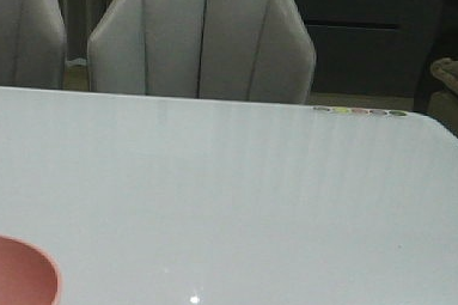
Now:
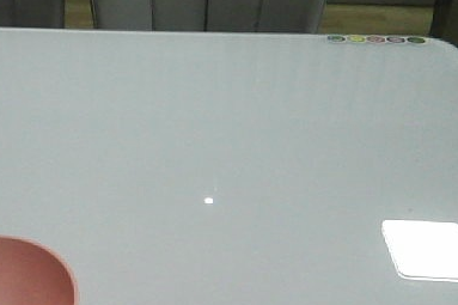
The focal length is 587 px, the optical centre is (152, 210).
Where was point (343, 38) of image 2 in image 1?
[329, 109]
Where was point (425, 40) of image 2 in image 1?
[406, 113]
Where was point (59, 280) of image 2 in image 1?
[42, 281]
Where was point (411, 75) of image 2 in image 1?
[395, 140]
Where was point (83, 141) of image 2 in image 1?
[74, 177]
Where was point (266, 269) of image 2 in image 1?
[256, 292]
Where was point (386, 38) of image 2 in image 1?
[370, 111]
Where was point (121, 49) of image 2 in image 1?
[115, 107]
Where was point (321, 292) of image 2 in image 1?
out of view
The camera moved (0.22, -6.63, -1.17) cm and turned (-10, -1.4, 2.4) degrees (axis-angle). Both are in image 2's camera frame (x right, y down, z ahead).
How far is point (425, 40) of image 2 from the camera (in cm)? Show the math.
Same point in image 1: (406, 113)
Lens distortion: small
Corrected for the turn = (406, 113) rotated by (10, 1.4, -2.4) degrees = (429, -10)
Parallax in y = -10 - 40 = -50 px
Pixels from centre = -10 - 210 = -220 px
Depth = (focal length * move down - pixels from centre * move ahead) / parallax = (587 * (-6.63) - (-220) * (-1.17)) / (-50) = (-3891.81 - 257.4) / (-50) = -4149.21 / (-50) = 83.0 cm
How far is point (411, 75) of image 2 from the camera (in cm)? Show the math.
Same point in image 1: (395, 140)
Lens distortion: small
Corrected for the turn = (395, 140) rotated by (10, 1.4, -2.4) degrees = (416, 20)
Parallax in y = 20 - 75 = -55 px
Pixels from centre = 20 - 210 = -190 px
Depth = (focal length * move down - pixels from centre * move ahead) / parallax = (587 * (-6.63) - (-190) * (-1.17)) / (-55) = (-3891.81 - 222.3) / (-55) = -4114.11 / (-55) = 74.8 cm
